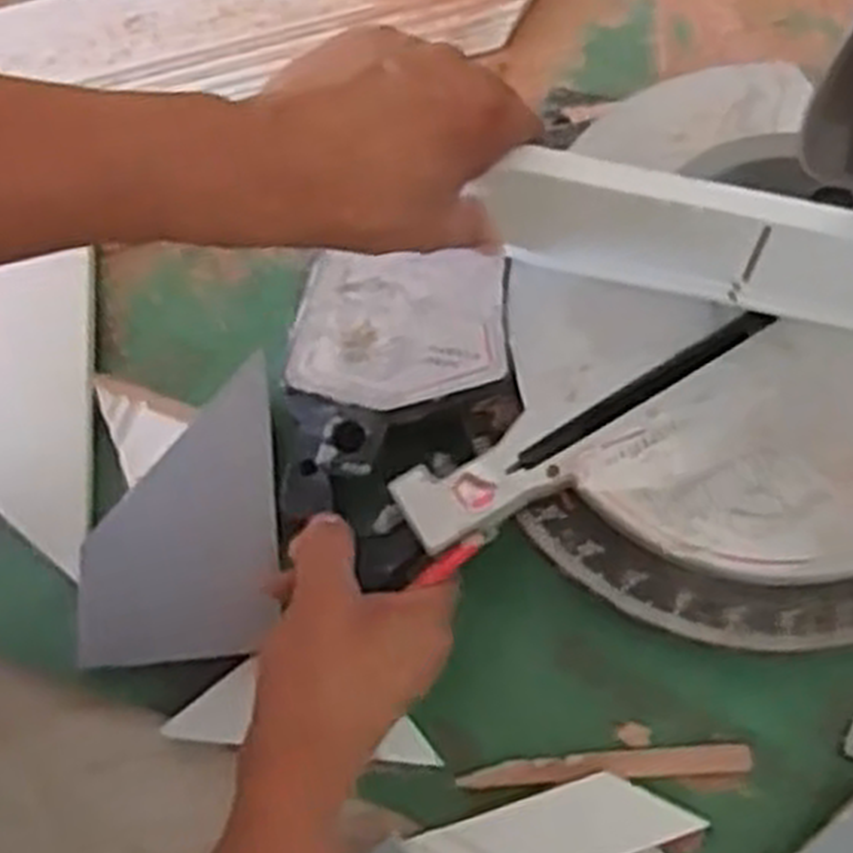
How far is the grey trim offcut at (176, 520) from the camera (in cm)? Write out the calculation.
Opposite edges: (250, 356), (250, 653)
Real size ≈ 15.0 cm
Apparent size = 653 − 356 = 297 px
Focal length ≈ 1140 px
Distance = focal length × real size ÷ apparent size = 1140 × 15.0 ÷ 297 = 57.6 cm
